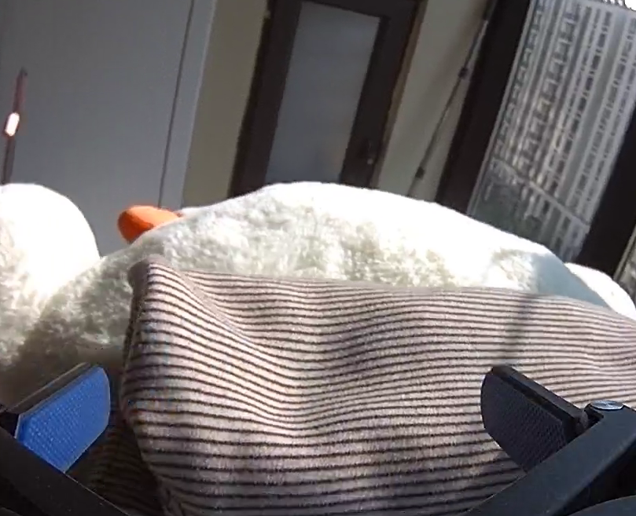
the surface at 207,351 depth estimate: 0.190 m
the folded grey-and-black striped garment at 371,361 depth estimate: 0.208 m
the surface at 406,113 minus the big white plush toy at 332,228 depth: 1.390 m
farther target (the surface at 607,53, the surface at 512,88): The surface at 512,88
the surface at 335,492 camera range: 0.177 m
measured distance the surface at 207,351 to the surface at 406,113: 1.618 m
